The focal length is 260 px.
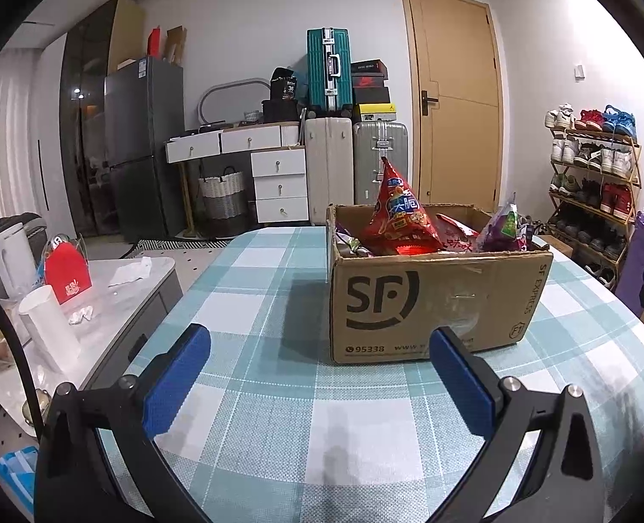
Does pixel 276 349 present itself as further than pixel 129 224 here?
No

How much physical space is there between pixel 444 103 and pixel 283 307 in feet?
8.61

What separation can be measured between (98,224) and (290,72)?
2.15m

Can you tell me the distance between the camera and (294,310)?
29.1cm

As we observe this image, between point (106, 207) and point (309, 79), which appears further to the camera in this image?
point (106, 207)

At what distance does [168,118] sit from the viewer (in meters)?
1.68

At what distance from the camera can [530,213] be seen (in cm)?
195.4

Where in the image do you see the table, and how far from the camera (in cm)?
[259,427], 15.9 cm

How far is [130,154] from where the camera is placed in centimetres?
152.8

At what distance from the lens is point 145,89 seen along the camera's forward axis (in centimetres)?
133.9

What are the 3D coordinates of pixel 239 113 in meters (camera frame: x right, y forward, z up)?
(-0.700, 1.897, 1.237)

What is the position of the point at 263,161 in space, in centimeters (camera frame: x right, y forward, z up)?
(-39.1, 163.1, 66.1)

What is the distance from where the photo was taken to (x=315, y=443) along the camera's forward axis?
148 mm

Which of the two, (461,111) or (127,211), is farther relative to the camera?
(461,111)

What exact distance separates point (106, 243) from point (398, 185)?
8.454ft

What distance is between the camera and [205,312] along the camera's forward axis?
0.941ft

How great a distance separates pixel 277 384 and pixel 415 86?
2.62m

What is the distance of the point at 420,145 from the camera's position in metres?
2.20
